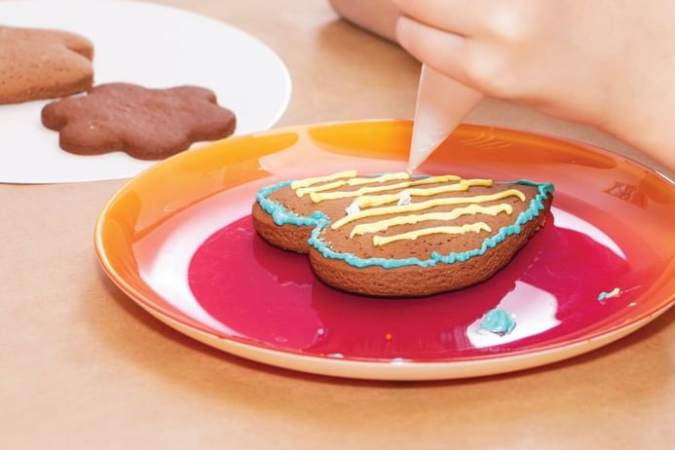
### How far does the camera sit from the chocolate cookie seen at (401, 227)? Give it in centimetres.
From the viewpoint of this photo, the chocolate cookie seen at (401, 227) is 51.9 centimeters away.

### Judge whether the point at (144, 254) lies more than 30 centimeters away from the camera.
yes

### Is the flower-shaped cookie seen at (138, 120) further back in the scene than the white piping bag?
yes

